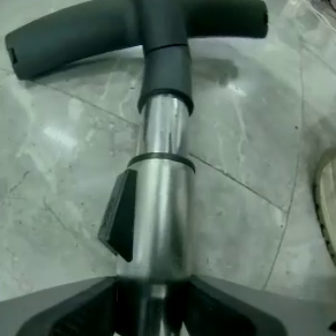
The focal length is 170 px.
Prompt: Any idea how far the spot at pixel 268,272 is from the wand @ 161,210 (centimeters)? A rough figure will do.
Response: I get 11 centimeters.

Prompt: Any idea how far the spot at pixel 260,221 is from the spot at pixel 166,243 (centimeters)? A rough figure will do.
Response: I get 9 centimeters.

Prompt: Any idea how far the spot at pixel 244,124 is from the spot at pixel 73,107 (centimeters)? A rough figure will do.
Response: I get 15 centimeters.

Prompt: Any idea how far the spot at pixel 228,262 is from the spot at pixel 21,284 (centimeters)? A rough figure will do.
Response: I get 16 centimeters.

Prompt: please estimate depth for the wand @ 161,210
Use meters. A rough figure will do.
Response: The wand @ 161,210 sits about 0.08 meters away.

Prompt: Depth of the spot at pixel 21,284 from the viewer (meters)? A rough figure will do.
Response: I'd estimate 0.08 meters.

